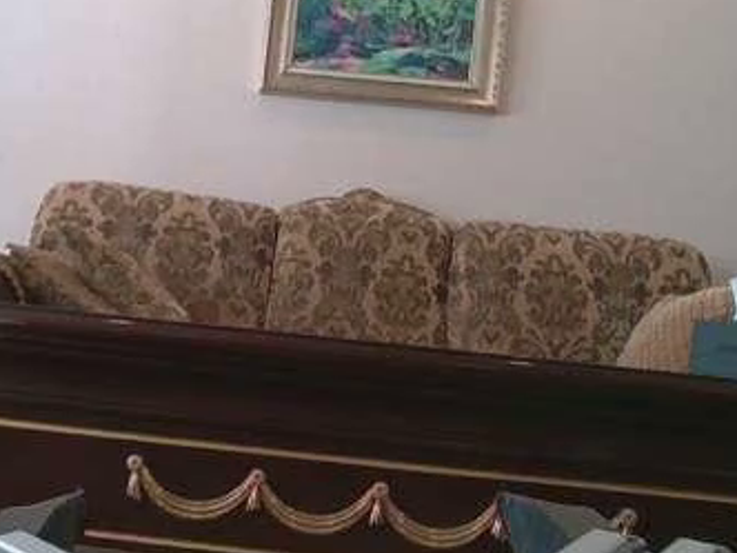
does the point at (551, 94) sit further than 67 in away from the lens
yes

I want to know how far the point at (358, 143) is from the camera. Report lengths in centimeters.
Its depth is about 292.2 cm.

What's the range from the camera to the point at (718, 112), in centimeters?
Maybe 300.3 cm.

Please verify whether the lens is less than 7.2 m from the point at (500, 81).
yes

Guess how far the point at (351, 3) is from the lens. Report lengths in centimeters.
The depth is 295.1 cm.

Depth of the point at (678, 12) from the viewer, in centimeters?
About 302.7 cm.

